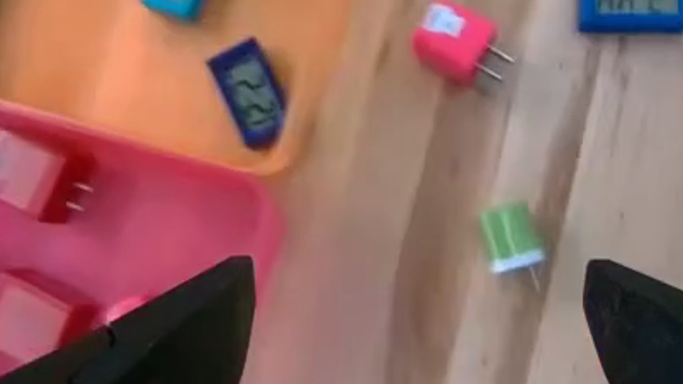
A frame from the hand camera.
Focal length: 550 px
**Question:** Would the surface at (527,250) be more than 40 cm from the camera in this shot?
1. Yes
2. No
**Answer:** 2.

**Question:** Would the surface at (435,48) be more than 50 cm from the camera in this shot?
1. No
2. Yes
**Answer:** 1.

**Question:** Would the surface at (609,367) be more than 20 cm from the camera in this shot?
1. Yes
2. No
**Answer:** 2.

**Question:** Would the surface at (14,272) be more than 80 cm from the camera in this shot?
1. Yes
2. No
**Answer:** 2.

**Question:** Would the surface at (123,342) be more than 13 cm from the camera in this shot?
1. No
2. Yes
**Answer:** 1.

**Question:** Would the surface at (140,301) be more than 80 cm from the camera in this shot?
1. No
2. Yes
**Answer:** 1.

